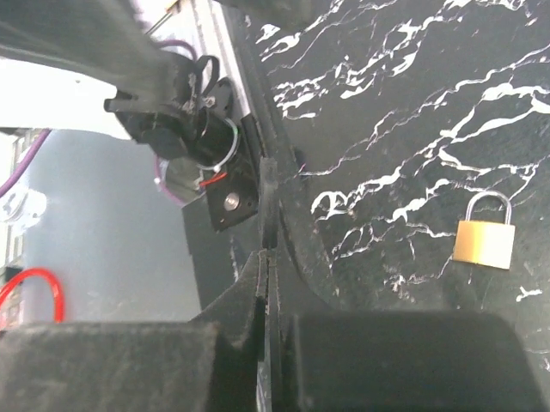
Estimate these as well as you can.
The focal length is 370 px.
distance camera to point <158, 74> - 9.5 cm.
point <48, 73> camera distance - 33.1 cm.
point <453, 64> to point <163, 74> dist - 31.0 cm.
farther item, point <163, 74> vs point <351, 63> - Point <351, 63>.
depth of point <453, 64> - 32.7 cm.
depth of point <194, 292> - 41.2 cm.
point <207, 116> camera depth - 38.6 cm.
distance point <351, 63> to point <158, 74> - 33.1 cm.
